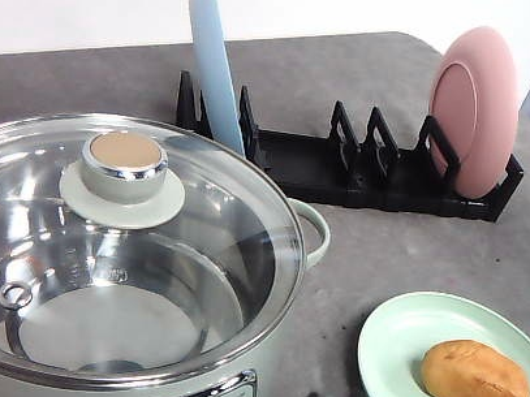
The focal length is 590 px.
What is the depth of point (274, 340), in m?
0.37
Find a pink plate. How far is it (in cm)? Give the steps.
Pixel: (474, 87)
Endpoints: (470, 30), (478, 197)
Apparent size = sqrt((478 - 470)**2 + (197 - 30)**2) = 167 px
Real size ~ 19.1 cm
Distance = focal length * real size / apparent size = 590 * 19.1 / 167 = 67.5 cm
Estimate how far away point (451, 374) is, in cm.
50.8
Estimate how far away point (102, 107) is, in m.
0.71
